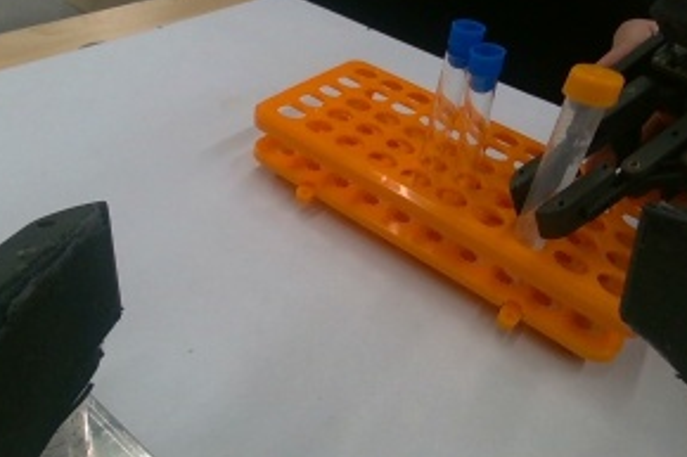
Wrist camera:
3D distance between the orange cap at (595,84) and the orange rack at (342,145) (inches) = 5.6
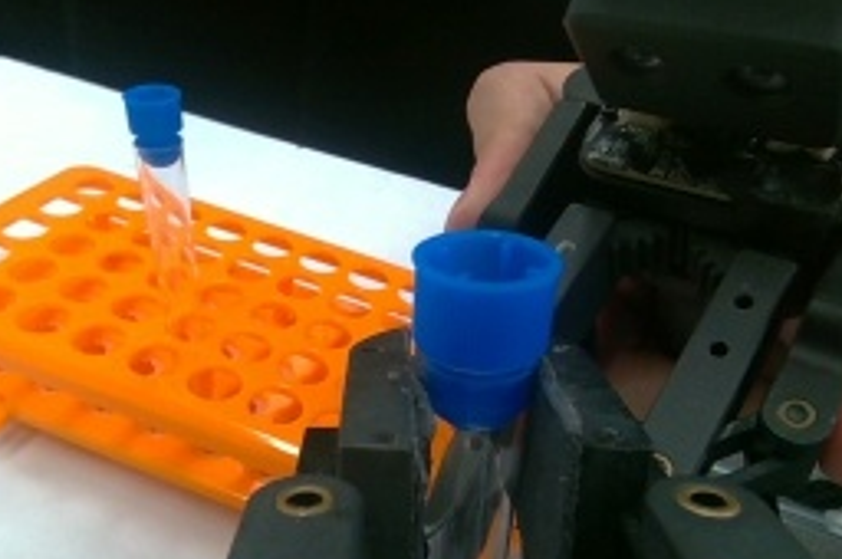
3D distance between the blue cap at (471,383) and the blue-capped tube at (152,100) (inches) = 6.2
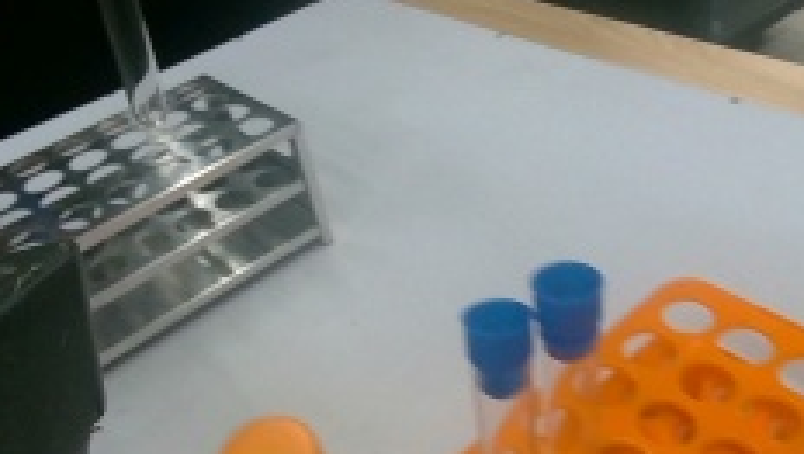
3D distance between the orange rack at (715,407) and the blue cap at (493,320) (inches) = 4.2
